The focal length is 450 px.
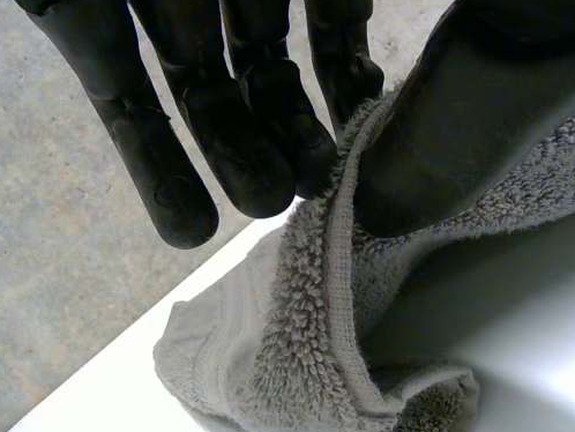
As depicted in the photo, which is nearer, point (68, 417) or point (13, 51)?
point (68, 417)

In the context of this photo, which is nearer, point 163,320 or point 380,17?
point 163,320

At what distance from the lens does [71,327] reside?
577 millimetres

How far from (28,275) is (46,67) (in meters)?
0.25

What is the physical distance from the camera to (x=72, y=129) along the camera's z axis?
0.57 metres

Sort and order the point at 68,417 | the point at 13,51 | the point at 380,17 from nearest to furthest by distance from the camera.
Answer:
the point at 68,417 < the point at 13,51 < the point at 380,17

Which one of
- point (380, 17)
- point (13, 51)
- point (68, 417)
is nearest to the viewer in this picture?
point (68, 417)

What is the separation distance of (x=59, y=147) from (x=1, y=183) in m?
0.07

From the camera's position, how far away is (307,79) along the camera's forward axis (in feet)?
2.20

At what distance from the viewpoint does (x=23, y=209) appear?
556 millimetres

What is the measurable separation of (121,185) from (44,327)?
197 millimetres

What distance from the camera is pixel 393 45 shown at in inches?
28.20

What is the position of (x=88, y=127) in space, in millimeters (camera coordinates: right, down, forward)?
(-243, -108, 577)

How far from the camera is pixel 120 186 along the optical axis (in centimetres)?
59.1

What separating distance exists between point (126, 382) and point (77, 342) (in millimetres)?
181

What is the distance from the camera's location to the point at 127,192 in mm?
594

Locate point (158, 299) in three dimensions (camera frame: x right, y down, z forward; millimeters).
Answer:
(-170, 112, 609)

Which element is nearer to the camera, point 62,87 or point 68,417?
point 68,417

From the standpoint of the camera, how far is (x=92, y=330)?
0.58 m

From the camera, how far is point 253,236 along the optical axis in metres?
0.59

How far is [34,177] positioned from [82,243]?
94 mm

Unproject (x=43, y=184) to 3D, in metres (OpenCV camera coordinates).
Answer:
(-0.291, -0.037, 0.562)

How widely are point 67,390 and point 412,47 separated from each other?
0.69m
